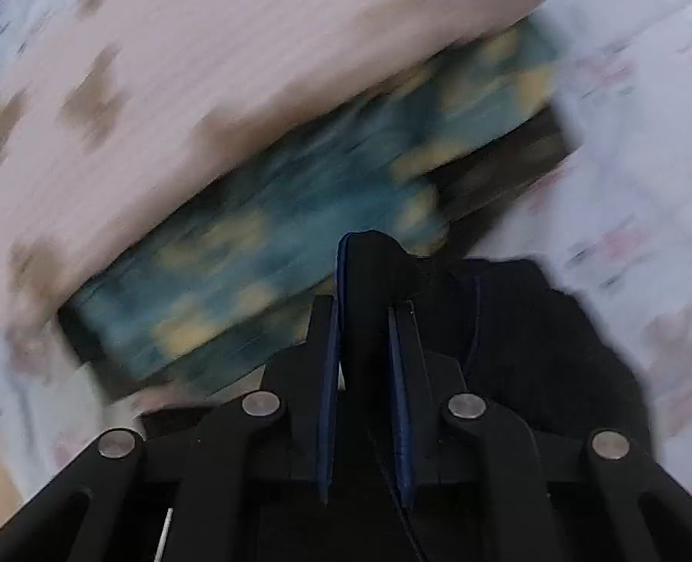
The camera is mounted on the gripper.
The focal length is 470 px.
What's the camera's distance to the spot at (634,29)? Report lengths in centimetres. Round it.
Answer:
Roughly 24 centimetres.
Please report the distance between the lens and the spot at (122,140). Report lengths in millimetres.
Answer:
Roughly 156 millimetres.
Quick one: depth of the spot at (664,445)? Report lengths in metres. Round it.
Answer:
Roughly 0.23 metres.
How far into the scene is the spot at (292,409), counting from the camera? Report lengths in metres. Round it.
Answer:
Roughly 0.09 metres.
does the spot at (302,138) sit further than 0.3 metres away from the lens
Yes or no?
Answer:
No.
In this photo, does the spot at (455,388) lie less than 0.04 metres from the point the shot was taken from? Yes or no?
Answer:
No.
